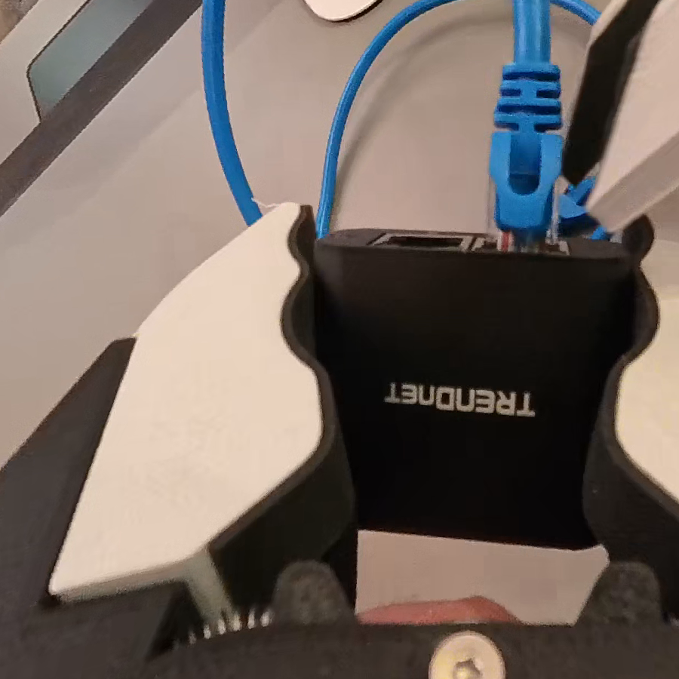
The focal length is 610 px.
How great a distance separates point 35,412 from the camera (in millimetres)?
393

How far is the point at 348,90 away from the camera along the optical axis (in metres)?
0.281

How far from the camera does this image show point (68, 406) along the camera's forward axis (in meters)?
0.089

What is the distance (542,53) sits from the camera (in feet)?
0.289

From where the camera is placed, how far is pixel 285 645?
5.7 cm
